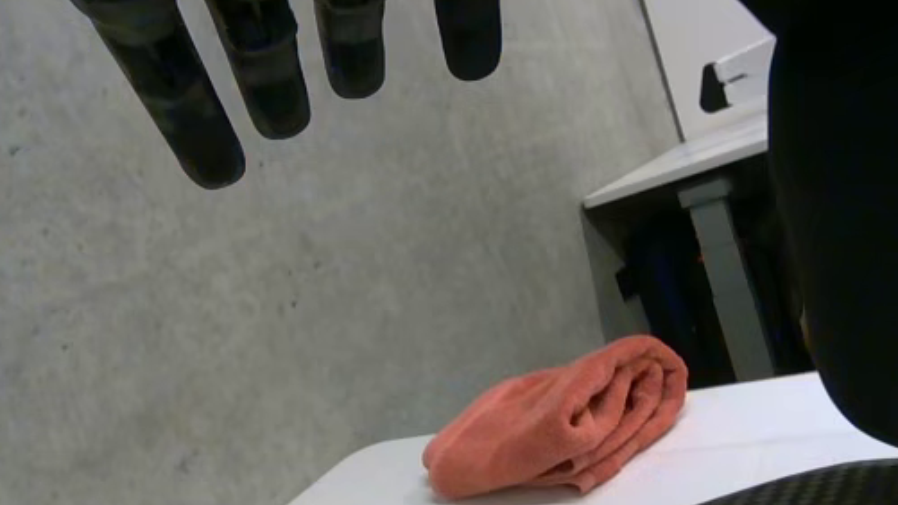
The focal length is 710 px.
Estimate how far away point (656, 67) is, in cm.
253.0
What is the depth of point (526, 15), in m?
1.658
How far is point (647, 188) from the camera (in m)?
1.664
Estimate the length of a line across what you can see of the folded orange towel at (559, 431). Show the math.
Physical size ~ 24.9 cm
Opposite edges: (429, 478), (687, 385)
Size in pixels = sqrt((687 - 429)**2 + (478 - 385)**2) = 274 px
